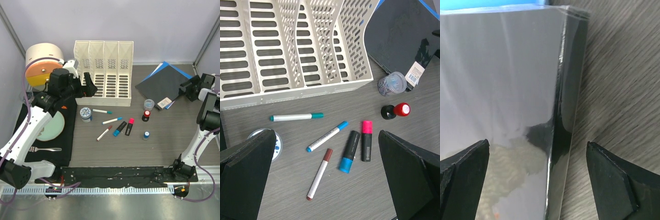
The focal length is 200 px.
forward distance from fingertips along the tool axis to the dark notebook at (493,92): 5.9 cm
TCP lateral offset to the dark notebook at (493,92): 4.0 cm left
